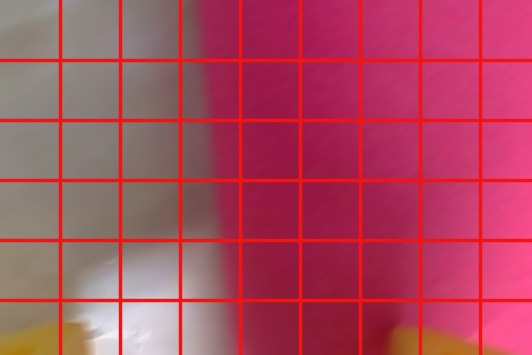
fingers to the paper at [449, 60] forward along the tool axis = 1 in
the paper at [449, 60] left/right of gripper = right
